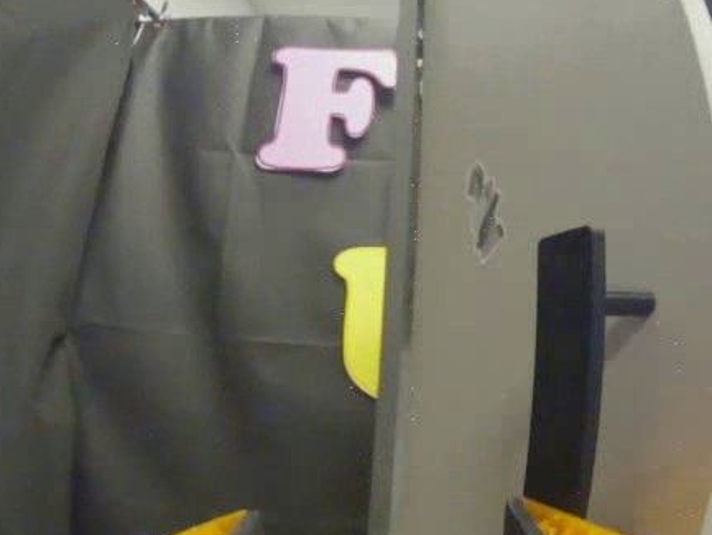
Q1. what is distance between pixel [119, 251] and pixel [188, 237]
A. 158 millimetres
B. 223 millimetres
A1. A

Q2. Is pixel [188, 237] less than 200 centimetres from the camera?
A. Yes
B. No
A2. A

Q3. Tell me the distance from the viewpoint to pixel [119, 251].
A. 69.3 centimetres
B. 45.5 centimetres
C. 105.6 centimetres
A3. C

